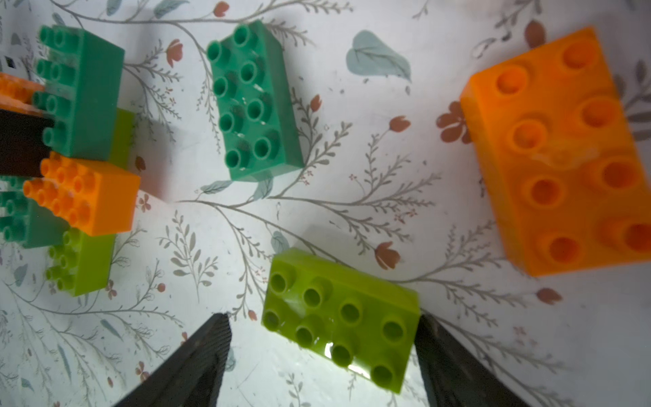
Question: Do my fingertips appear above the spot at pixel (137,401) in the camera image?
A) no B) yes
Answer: B)

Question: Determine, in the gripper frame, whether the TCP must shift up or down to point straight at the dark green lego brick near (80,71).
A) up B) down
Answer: A)

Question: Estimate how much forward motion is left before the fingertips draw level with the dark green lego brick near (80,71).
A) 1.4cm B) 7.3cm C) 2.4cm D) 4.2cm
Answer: B)

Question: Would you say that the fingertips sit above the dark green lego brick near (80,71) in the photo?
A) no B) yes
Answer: A)

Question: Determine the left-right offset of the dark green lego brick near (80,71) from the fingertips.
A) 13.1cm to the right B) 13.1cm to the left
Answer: B)

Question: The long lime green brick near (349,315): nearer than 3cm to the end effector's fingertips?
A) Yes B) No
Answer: A)

